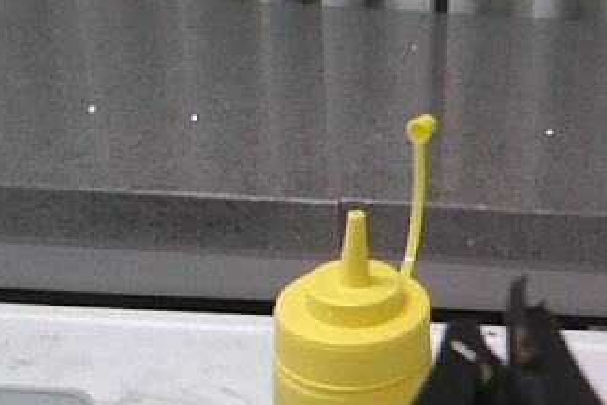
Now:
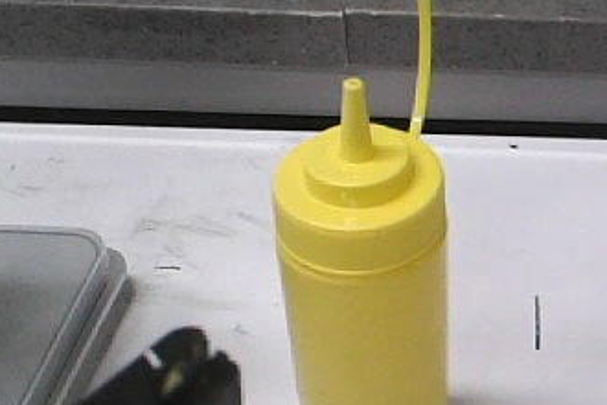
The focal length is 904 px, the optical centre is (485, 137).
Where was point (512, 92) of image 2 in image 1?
[492, 284]
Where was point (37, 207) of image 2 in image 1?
[26, 380]
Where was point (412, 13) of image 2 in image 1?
[403, 197]
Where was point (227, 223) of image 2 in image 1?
[210, 399]
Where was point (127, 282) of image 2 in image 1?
out of view
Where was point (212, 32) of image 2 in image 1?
[215, 217]
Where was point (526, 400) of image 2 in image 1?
out of view
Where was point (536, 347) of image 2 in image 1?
out of view
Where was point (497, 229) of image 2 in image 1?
out of view
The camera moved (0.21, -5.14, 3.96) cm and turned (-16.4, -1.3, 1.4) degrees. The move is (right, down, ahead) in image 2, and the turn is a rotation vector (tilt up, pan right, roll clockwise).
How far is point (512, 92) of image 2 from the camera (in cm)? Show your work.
Same point in image 1: (492, 284)
Lens distortion: small
Without the rotation = (492, 284) rotated by (16.4, 1.3, -1.4) degrees = (513, 23)
Parallax in y = 23 − 92 = -69 px
Pixels from centre = 23 − 137 = -114 px
Depth = (focal length × move down − pixels from centre × move ahead) ÷ parallax = (904 × (-5.14) − (-114) × 3.96) ÷ (-69) = (-4646.56 − (-451.44)) ÷ (-69) = -4195.12 ÷ (-69) = 60.8 cm
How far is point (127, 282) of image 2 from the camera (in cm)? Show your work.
Same point in image 1: out of view, so can't triangulate
Depth ≈ 49.5 cm
